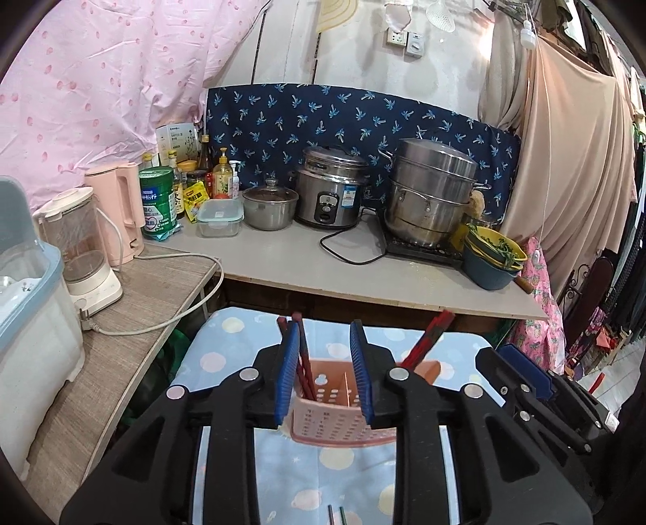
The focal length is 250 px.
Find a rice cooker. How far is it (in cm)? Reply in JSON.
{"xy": [330, 181], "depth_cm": 75.4}
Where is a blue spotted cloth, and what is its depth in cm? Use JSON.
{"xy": [265, 124], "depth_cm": 92.8}
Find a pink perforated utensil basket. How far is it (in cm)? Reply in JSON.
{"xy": [326, 421], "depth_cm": 25.1}
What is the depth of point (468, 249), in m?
0.713
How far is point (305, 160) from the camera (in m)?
0.778
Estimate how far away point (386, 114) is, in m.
0.855
